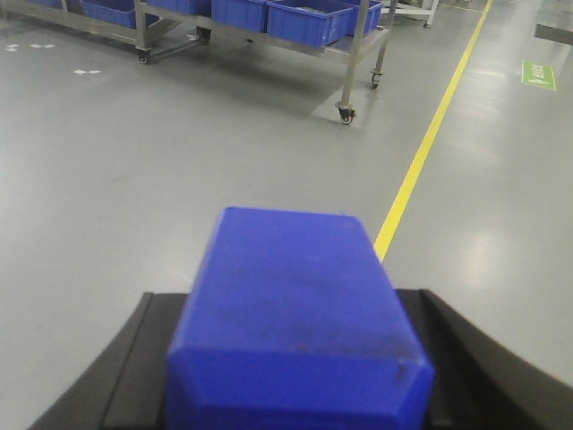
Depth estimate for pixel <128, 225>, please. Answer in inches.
Roughly 64.1in.
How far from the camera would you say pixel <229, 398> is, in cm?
Roughly 6.7cm.
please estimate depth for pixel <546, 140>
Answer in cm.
Roughly 260.4cm.
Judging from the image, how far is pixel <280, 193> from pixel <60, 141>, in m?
Roughly 1.056m.
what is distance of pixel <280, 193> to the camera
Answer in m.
Roughly 1.891m.
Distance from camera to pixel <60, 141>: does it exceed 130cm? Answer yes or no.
Yes.
